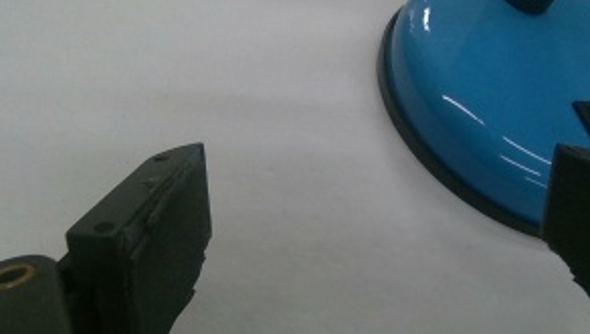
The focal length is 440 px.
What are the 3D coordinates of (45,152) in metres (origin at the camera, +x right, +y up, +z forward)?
(-0.078, 0.005, 0.143)

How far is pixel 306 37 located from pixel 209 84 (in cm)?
4.9

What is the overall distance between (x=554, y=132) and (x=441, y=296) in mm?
70

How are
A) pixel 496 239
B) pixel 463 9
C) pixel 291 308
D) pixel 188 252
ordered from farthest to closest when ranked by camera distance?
pixel 463 9, pixel 496 239, pixel 291 308, pixel 188 252

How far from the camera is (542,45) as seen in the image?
0.561ft

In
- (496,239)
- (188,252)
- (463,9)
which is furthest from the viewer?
(463,9)

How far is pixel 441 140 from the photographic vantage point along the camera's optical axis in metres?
0.151

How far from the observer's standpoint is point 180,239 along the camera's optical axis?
0.269 ft

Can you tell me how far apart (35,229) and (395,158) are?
116 mm

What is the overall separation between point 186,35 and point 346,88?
0.220 feet

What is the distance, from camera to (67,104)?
0.153 metres

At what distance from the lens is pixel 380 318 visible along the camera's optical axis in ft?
0.420

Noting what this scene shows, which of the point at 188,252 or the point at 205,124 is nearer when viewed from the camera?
the point at 188,252

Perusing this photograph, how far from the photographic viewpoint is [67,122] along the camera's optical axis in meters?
0.149

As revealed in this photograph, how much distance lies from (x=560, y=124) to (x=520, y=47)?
39 millimetres

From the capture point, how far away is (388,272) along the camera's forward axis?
13.6 cm

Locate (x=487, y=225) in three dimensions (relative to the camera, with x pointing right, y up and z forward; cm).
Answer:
(6.8, -2.1, 15.0)

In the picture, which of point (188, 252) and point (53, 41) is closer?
point (188, 252)

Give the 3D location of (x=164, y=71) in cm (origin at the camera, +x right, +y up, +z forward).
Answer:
(-4.8, 3.5, 16.6)

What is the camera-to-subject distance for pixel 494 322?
13.1 cm

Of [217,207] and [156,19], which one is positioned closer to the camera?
[217,207]

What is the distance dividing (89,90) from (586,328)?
18.5cm

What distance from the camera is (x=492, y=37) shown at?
0.169m
